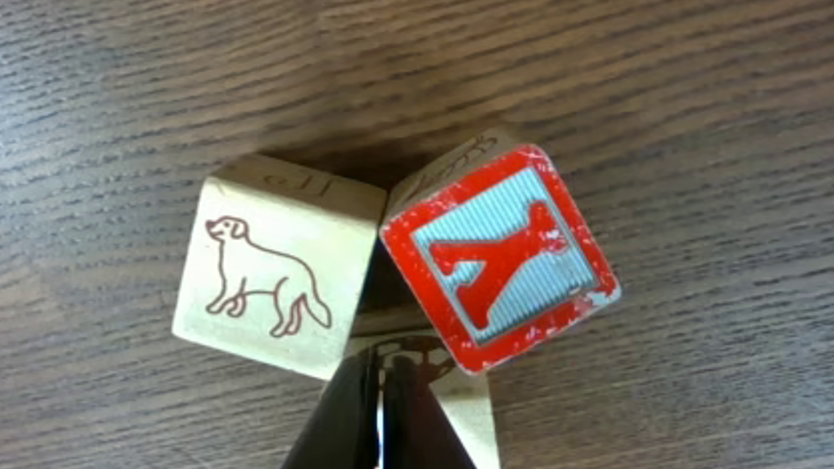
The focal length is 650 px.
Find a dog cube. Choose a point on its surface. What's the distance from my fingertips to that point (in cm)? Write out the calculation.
Where the fingertips would meet: at (377, 387), depth ≈ 9.5 cm
Dog cube: at (270, 274), depth ≈ 10.8 cm
Forward = object depth − fingertip depth = 10.8 − 9.5 = 1.3 cm
Right of the fingertips ≈ -1.8 cm
Down from the fingertips ≈ -1.4 cm
Straight-line distance = √(forward² + right² + down²) = √(1.3² + (-1.8)² + (-1.4)²) = 2.6 cm
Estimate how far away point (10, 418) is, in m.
0.149
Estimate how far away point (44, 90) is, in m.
0.137
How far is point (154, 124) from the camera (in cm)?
13.6
